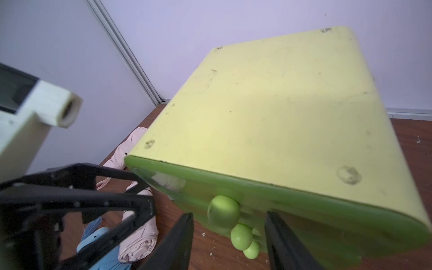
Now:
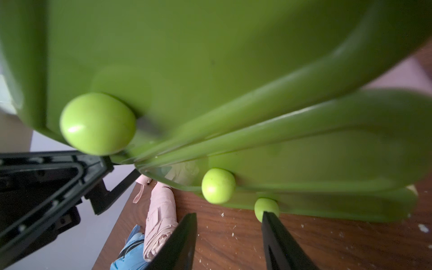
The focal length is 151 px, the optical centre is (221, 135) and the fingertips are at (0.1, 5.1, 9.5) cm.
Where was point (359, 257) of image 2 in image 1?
out of view
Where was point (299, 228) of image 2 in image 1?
[264, 263]
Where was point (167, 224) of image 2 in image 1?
[151, 231]
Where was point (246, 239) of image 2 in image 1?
[222, 261]
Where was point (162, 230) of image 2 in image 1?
[145, 236]
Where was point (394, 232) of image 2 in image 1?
out of view
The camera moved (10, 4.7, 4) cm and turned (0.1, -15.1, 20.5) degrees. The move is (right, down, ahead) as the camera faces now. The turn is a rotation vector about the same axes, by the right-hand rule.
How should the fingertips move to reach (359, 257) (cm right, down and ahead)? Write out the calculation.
Match in image 1: out of view, so can't triangulate
Estimated depth ≈ 12.1 cm
Right of the camera ≈ 11.1 cm
Down from the camera ≈ 9.2 cm
Offset = (right, down, depth) - fingertips = (11.1, 9.2, 12.1) - (0.1, 5.1, 9.5) = (11.0, 4.1, 2.6) cm
Between the fingers? no
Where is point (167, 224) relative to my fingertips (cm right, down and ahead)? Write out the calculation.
Match in image 1: (151, 231)
Lens distortion: small
With the camera's turn undone = (151, 231) rotated by (-0.1, 15.1, -20.5) degrees = (229, 237)
Disparity in x = 229 - 167 = 62 px
Pixels from centre = 229 - 221 = 8 px
Depth = (focal length × move right - pixels from centre × move ahead) / disparity = (151 × 10 - 8 × 4) / 62 = (1510 - 32) / 62 = 1478 / 62 = 23.8 cm
Right of the camera ≈ -8.5 cm
Down from the camera ≈ 13.1 cm
Offset = (right, down, depth) - fingertips = (-8.5, 13.1, 23.8) - (0.1, 5.1, 9.5) = (-8.6, 8.0, 14.3) cm
Between the fingers? no
